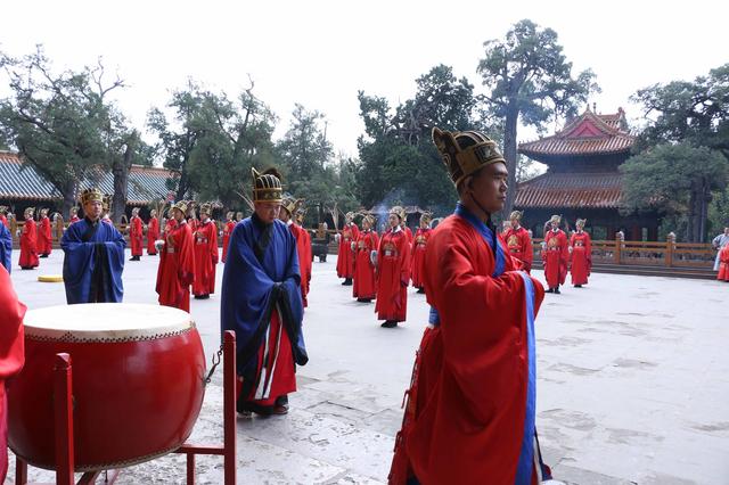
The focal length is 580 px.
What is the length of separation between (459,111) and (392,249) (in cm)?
2032

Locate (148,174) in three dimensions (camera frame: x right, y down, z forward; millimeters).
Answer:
(-13752, -4318, 37250)

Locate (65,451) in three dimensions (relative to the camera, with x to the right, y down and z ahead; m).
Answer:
(-1.10, 0.77, 2.15)

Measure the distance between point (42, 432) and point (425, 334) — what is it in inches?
63.7

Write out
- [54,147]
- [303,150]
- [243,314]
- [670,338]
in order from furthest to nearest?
[303,150], [54,147], [670,338], [243,314]

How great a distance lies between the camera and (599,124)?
28750 mm

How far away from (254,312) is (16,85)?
87.8 feet

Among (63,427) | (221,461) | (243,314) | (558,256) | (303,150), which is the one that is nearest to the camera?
(63,427)

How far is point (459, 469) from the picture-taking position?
224cm

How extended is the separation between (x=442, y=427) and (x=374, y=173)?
26087 millimetres

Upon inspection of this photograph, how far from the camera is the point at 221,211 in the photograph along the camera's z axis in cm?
3278

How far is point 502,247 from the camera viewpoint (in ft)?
8.51

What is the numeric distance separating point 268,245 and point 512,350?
248cm

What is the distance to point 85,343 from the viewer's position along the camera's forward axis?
2338 millimetres

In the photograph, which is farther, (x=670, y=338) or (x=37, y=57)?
(x=37, y=57)

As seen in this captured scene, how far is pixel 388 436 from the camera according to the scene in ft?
12.8

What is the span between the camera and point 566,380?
18.5ft

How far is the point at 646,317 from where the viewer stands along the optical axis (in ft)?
33.4

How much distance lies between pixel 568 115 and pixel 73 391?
3014cm

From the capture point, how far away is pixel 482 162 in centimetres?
252

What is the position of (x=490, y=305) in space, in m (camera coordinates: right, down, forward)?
(0.48, 0.24, 2.21)

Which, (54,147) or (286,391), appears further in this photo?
(54,147)

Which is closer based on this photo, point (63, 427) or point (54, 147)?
point (63, 427)
